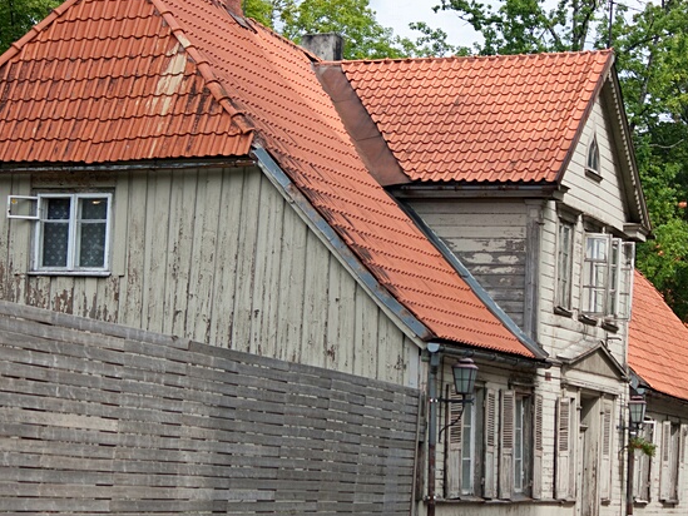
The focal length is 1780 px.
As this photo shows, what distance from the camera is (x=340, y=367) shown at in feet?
68.7

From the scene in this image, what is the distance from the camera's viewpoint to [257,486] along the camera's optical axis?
51.2 feet

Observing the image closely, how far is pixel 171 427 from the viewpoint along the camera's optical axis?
46.1 ft

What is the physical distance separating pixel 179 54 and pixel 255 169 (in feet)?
7.87

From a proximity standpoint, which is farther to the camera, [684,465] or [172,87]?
[684,465]

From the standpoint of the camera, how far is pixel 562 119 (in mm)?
26257

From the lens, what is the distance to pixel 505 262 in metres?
25.1

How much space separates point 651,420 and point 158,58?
13.0 metres

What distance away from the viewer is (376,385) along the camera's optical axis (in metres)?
18.4

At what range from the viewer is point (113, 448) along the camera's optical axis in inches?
521

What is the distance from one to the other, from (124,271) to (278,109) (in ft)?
11.2

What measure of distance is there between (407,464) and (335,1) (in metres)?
31.3

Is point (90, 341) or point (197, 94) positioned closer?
point (90, 341)

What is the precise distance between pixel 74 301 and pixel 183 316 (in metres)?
1.52

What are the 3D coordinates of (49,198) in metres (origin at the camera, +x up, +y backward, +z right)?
(0.75, -22.74, -3.73)

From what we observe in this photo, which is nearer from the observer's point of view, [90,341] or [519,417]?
[90,341]

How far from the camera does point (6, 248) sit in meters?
22.8

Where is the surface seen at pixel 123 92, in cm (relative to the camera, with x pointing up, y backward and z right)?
(213, -2298, -283)

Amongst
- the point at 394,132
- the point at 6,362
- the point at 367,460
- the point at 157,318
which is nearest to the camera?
the point at 6,362

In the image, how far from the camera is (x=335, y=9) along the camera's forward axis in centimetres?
4949

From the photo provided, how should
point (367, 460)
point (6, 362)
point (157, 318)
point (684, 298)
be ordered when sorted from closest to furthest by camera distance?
point (6, 362) < point (367, 460) < point (157, 318) < point (684, 298)

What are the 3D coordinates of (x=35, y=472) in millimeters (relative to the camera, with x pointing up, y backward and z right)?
(-1477, -12312, -2118)

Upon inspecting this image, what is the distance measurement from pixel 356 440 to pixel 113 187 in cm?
611
